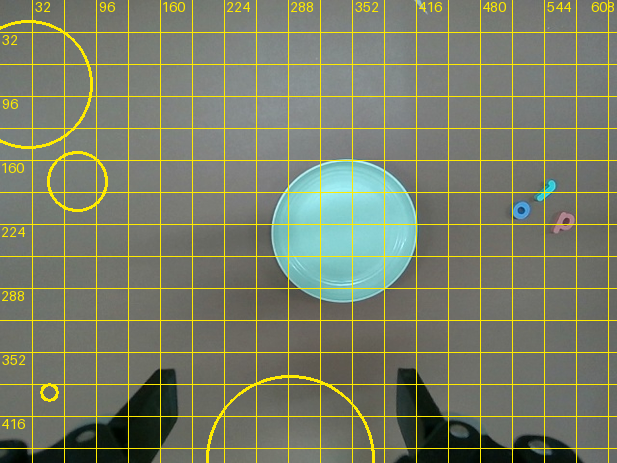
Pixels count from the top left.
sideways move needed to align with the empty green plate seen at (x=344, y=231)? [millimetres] 56mm to the right
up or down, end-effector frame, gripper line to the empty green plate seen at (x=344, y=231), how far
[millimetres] 35mm up
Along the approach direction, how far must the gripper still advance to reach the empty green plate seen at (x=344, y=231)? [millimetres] 367mm
